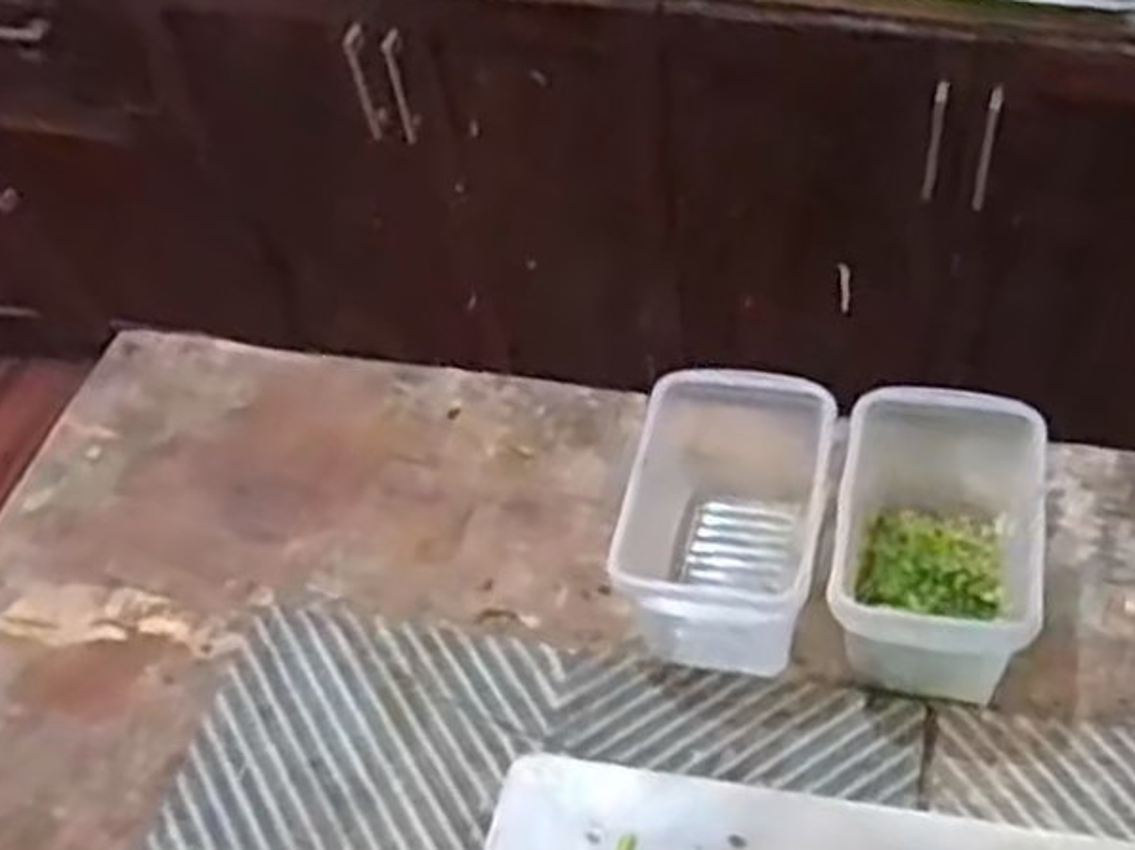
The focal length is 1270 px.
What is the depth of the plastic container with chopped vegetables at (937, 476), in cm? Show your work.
Opposite edges: (935, 389), (937, 699)
Real size ≈ 17.0 cm
Size in pixels = √((937 − 935)² + (699 − 389)²) = 310 px
Distance = focal length × real size / size in pixels = 1270 × 17.0 / 310 = 69.6 cm
